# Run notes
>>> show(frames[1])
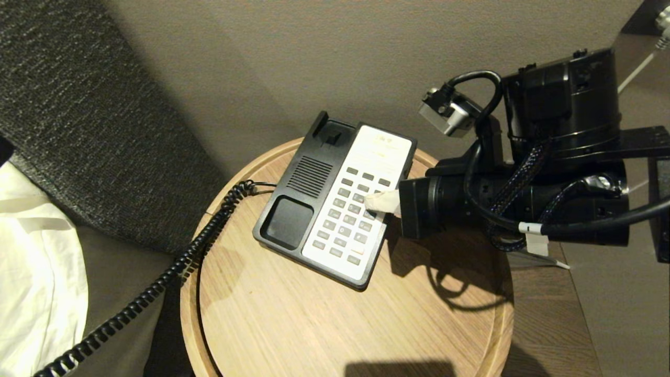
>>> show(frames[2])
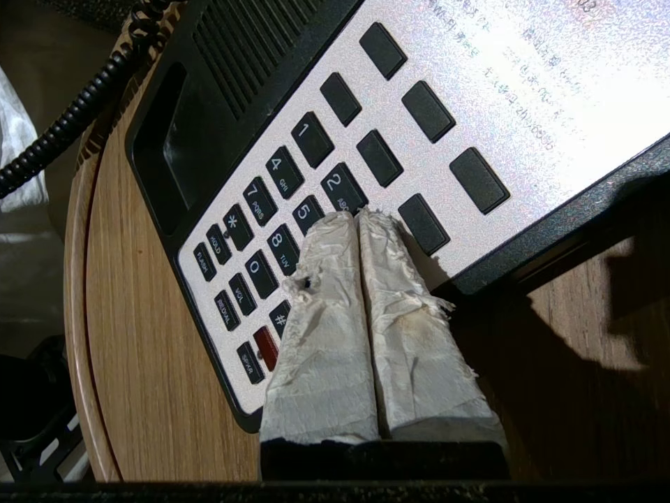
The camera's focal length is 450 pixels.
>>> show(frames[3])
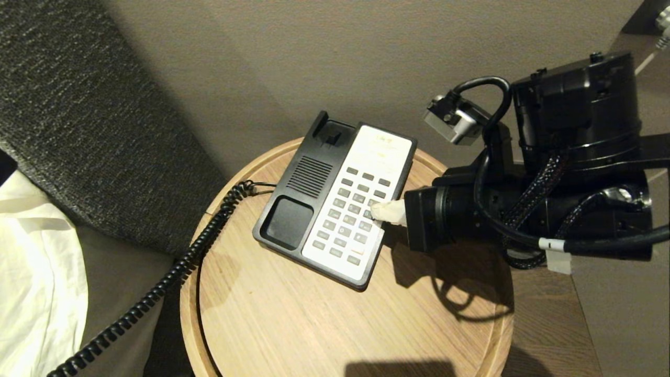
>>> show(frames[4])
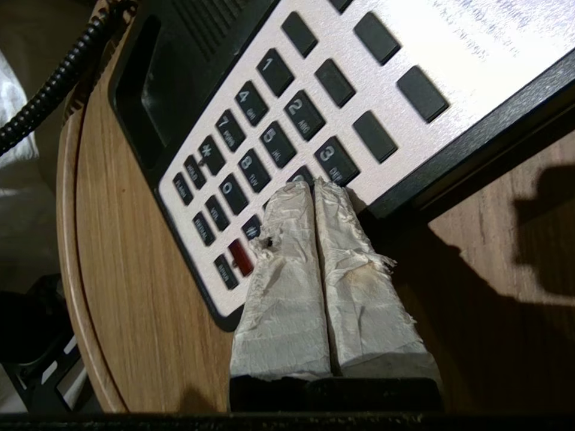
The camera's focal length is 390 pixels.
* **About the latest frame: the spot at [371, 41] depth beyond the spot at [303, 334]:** 5 cm
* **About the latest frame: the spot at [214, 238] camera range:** 17 cm
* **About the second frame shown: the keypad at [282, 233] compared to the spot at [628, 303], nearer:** The spot at [628, 303]
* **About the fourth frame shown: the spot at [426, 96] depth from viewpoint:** 11 cm
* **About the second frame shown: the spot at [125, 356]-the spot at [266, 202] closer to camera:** The spot at [266, 202]
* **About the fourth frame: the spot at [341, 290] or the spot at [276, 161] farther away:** The spot at [276, 161]
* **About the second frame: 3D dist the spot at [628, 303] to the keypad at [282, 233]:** 11 cm
